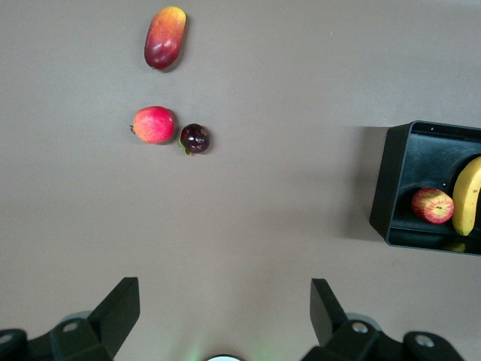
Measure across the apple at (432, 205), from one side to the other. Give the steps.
Physical size ~ 6.6 cm
Opposite edges: (425, 219), (440, 190)
Size in pixels = sqrt((440 - 425)**2 + (219 - 190)**2) = 33 px
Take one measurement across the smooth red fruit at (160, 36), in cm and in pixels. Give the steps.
Physical size ~ 6.4 cm
Opposite edges: (147, 33), (181, 41)
Size in pixels = sqrt((181 - 147)**2 + (41 - 33)**2) = 35 px
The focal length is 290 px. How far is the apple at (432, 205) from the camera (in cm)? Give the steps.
Depth = focal length * physical size / size in pixels = 290 * 6.6 / 33 = 58.0 cm
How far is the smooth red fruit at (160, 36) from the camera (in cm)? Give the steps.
Depth = focal length * physical size / size in pixels = 290 * 6.4 / 35 = 53.0 cm
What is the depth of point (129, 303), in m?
0.139
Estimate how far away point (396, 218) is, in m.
0.656
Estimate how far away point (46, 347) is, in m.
0.100
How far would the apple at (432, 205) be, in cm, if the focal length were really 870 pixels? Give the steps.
Depth = focal length * physical size / size in pixels = 870 * 6.6 / 33 = 174.0 cm
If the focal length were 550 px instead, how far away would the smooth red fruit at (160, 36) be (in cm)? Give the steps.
Depth = focal length * physical size / size in pixels = 550 * 6.4 / 35 = 100.6 cm
